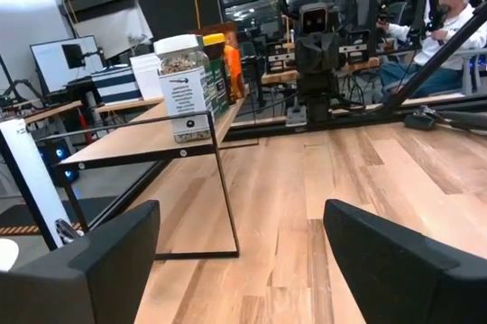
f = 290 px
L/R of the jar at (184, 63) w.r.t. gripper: left
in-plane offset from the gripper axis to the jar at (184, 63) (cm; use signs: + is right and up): -4.6, 5.1
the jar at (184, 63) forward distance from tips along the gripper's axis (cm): 21.2
